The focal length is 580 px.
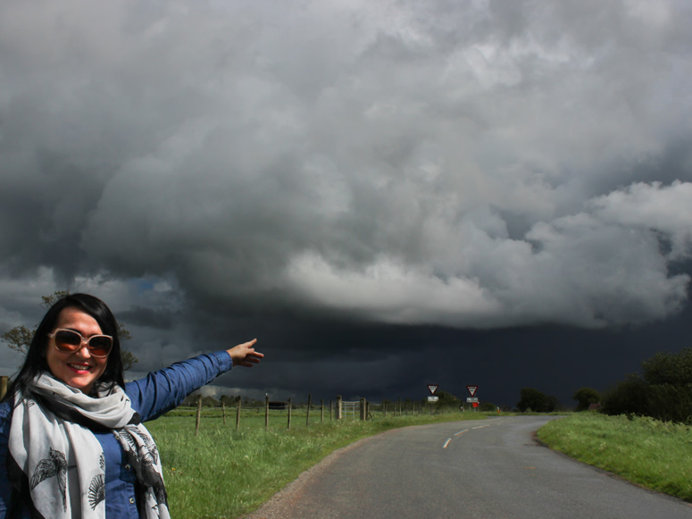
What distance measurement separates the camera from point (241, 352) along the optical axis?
3225 millimetres

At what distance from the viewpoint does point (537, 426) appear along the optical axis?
124 feet

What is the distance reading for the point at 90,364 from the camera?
233 centimetres

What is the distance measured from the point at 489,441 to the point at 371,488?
1408cm

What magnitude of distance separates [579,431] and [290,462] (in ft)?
53.7

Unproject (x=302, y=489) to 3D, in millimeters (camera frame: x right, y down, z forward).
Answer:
(-788, 4120, 10322)

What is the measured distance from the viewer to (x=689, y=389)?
43.5m

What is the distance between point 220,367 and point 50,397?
3.39 ft

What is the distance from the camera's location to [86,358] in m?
2.30

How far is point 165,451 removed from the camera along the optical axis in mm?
11612

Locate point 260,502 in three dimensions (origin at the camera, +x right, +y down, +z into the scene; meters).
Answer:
(-1.32, 3.74, 8.87)

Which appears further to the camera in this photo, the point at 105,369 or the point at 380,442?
the point at 380,442

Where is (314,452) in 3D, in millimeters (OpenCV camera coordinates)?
(-908, 5548, 16596)

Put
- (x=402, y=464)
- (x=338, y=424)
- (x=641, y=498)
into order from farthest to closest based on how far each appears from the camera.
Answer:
1. (x=338, y=424)
2. (x=402, y=464)
3. (x=641, y=498)

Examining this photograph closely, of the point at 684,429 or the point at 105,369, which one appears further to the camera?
the point at 684,429

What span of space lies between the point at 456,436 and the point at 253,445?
14034mm

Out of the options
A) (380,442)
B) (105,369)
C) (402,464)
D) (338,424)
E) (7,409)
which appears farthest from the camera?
(338,424)

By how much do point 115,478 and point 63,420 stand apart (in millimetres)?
296

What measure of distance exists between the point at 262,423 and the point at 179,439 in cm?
2347

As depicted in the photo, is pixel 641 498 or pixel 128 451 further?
pixel 641 498

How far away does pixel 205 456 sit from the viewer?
11603mm

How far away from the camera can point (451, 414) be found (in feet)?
181

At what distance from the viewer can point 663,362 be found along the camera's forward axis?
4900 centimetres
